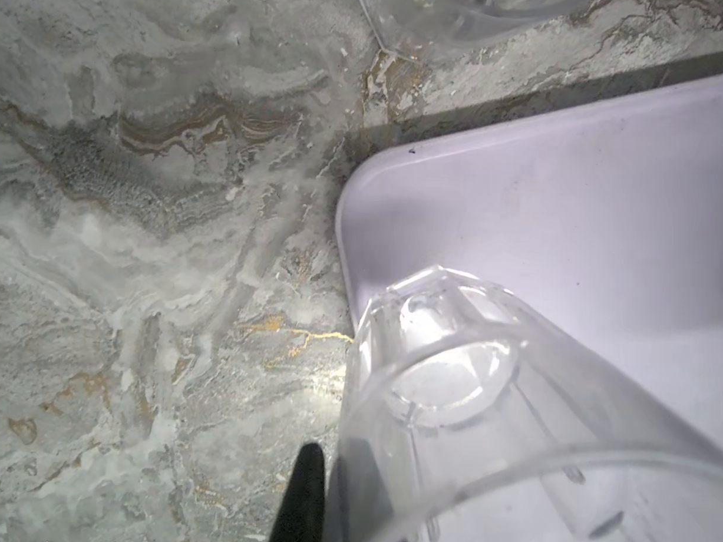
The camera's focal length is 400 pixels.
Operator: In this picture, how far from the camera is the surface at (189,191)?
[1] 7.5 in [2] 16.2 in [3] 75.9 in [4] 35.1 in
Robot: 1
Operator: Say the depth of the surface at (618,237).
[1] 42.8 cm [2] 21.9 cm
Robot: 2
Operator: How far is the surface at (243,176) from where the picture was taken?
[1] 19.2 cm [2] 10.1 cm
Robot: 1
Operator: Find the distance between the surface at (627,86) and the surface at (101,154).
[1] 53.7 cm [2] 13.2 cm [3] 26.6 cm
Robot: 3
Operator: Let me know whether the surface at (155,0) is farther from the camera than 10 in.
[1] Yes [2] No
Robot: 2
